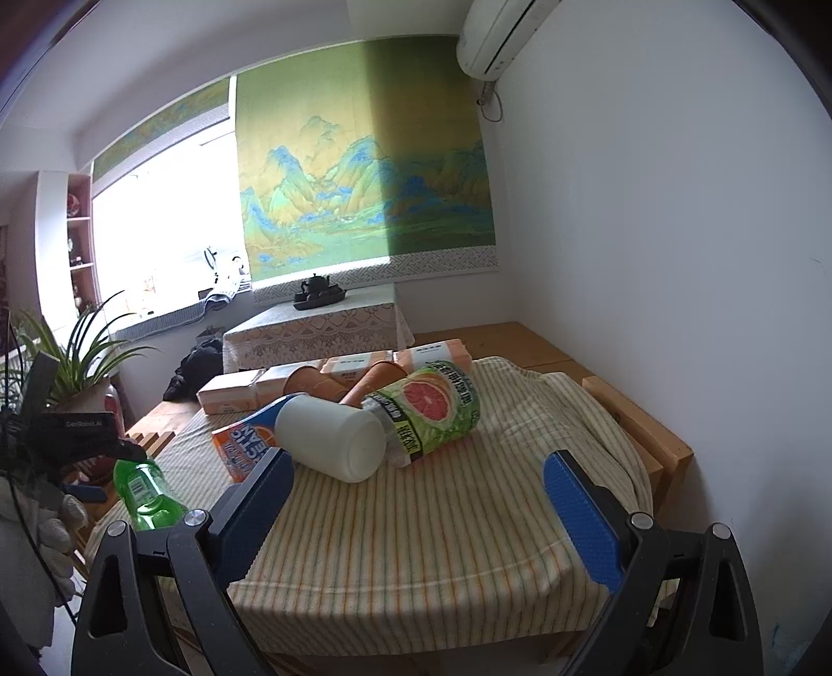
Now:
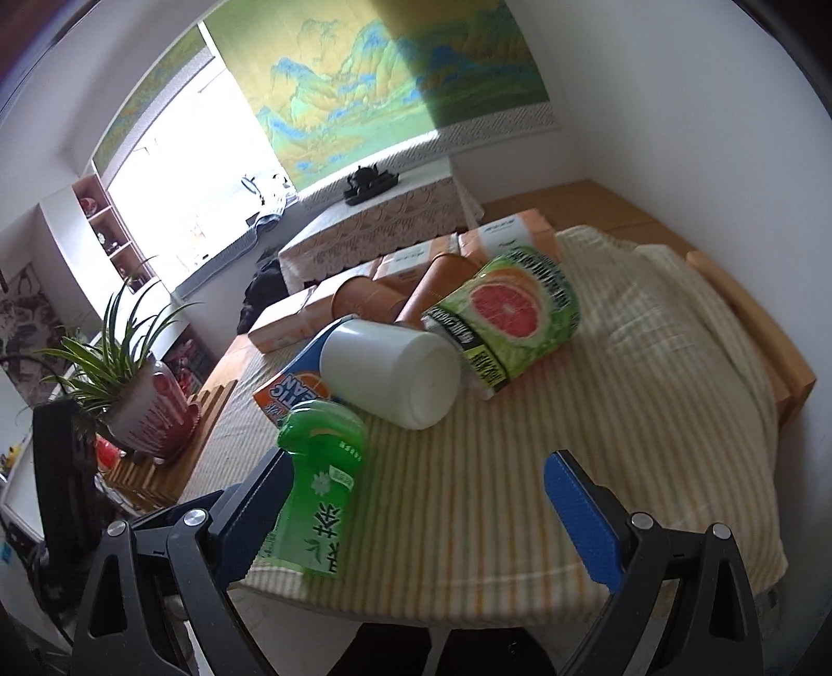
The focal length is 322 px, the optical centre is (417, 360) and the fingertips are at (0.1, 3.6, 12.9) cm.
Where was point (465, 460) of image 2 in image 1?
[384, 508]
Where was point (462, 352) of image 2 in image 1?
[391, 425]
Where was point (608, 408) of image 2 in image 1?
[498, 479]
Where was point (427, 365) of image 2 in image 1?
[363, 433]
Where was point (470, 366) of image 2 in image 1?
[395, 437]
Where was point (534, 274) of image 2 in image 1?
[449, 379]
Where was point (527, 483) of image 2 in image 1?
[434, 524]
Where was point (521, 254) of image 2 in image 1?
[442, 365]
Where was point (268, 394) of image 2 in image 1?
[227, 435]
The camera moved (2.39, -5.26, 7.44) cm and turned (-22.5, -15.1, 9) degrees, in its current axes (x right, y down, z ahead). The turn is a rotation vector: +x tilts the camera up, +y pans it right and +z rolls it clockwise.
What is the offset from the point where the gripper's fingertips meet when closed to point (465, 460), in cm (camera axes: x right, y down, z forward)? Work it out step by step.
Same point in image 1: (384, 508)
Lens distortion: too large to triangulate
Depth: about 21.6 cm
Right of the camera: about 3.4 cm
Down from the camera: about 7.1 cm
Offset = (right, down, depth) - fingertips = (3.4, 7.1, 21.6) - (0.1, 3.6, 12.9) = (3.3, 3.5, 8.7) cm
Is that point where the fingertips would close? no
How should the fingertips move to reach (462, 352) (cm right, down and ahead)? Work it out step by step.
Same point in image 1: (391, 425)
Lens distortion: small
Corrected for the turn = (391, 425) rotated by (22.5, 15.1, -9) degrees = (478, 293)
Shift in y = 293 - 352 = -59 px
Pixels from centre = 293 - 360 = -67 px
Depth = (focal length * move down - pixels from centre * move ahead) / shift = (322 * (-5.26) - (-67) * 7.44) / (-59) = (-1693.72 - (-498.48)) / (-59) = -1195.24 / (-59) = 20.3 cm
Right of the camera = (x - centre x) * depth / focal length = (462 - 417) * 20.3 / 322 = 2.8 cm
Down from the camera = (y - centre y) * depth / focal length = (352 - 360) * 20.3 / 322 = -0.5 cm
Offset = (right, down, depth) - fingertips = (2.8, -0.5, 20.3) - (0.1, 3.6, 12.9) = (2.7, -4.1, 7.4) cm
Is that point where the fingertips would close? no
